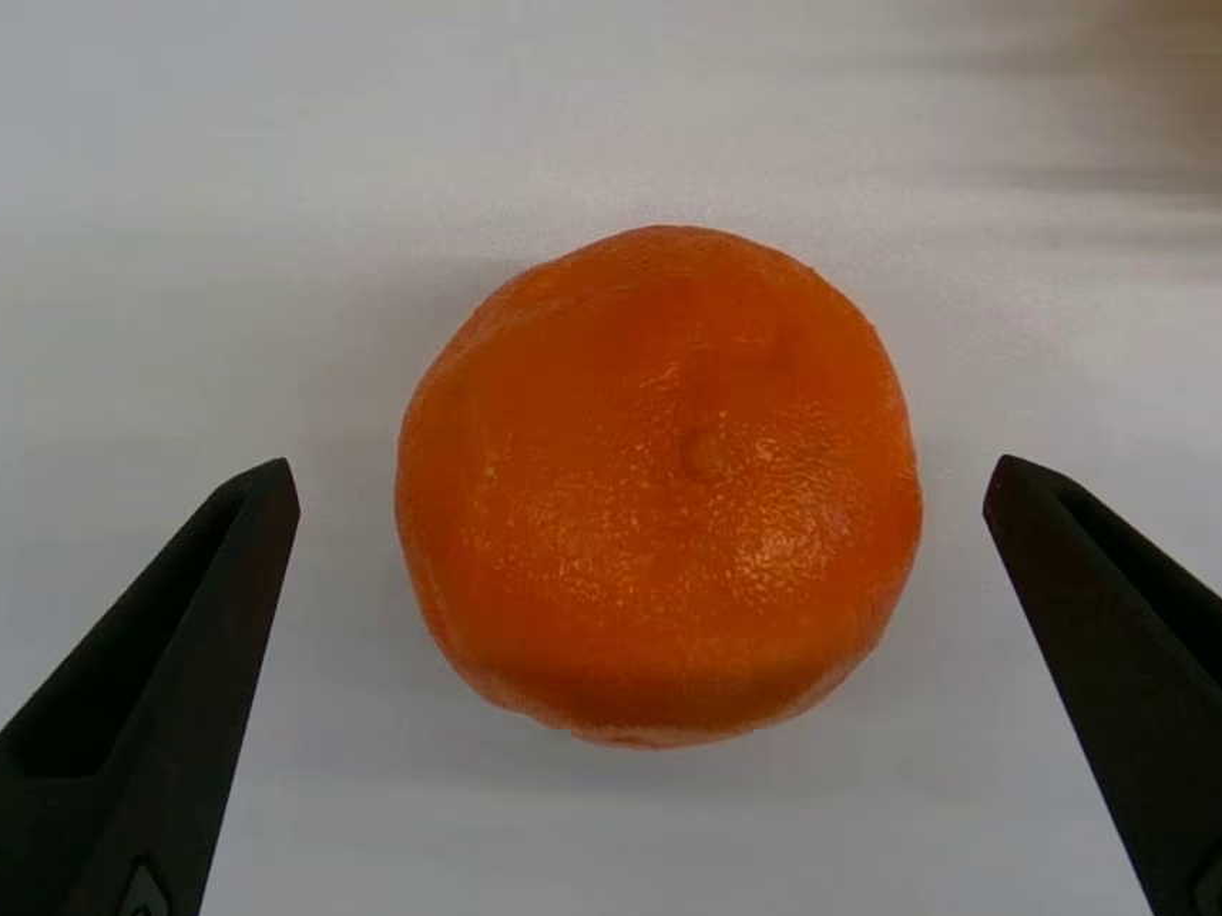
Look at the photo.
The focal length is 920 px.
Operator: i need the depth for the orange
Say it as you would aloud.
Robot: One hundred six millimetres.
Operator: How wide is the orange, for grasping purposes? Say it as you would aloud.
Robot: Sixty-seven millimetres.
